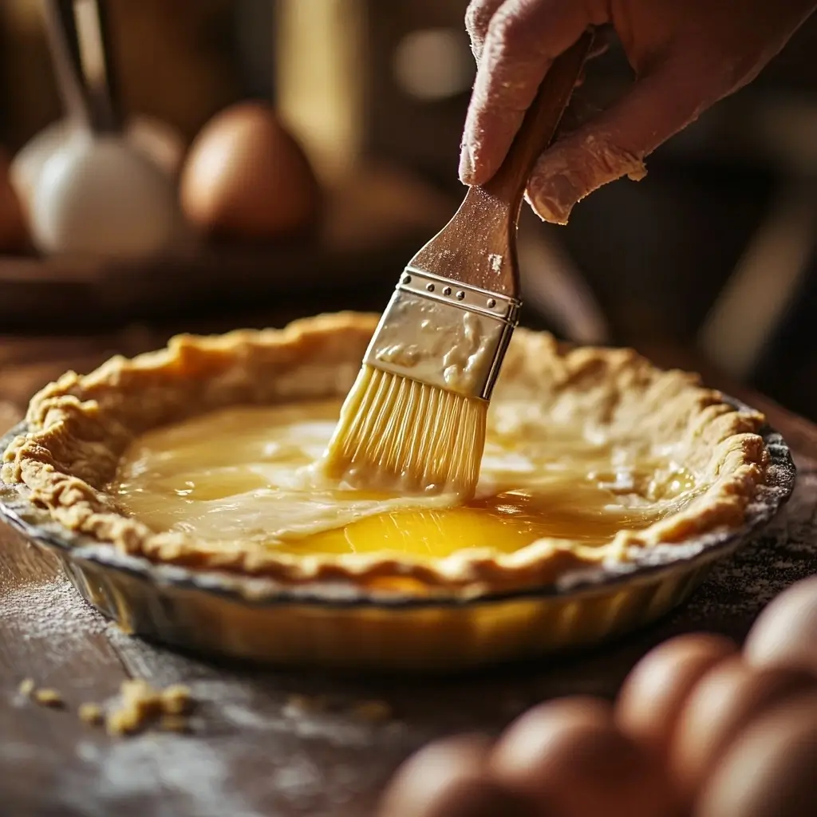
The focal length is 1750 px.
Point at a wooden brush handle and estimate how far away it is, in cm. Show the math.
Location: (503, 193)
Opposite edges: (458, 278), (588, 31)
Size in pixels = √((588 − 458)² + (278 − 31)²) = 279 px
True size ≈ 9.8 cm
Distance = focal length × true size ÷ size in pixels = 1750 × 9.8 ÷ 279 = 61.5 cm
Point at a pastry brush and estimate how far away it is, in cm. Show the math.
Location: (449, 329)
Opposite edges: (380, 486), (583, 35)
Size in pixels = √((583 − 380)² + (486 − 35)²) = 495 px
True size ≈ 17.6 cm
Distance = focal length × true size ÷ size in pixels = 1750 × 17.6 ÷ 495 = 62.2 cm
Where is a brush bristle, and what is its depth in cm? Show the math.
Location: (407, 437)
Opposite edges: (335, 429), (483, 445)
Size in pixels = √((483 − 335)² + (445 − 429)²) = 149 px
True size ≈ 5.4 cm
Distance = focal length × true size ÷ size in pixels = 1750 × 5.4 ÷ 149 = 63.4 cm
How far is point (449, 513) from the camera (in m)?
0.612
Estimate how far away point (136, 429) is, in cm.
69.8
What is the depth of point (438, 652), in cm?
52.8
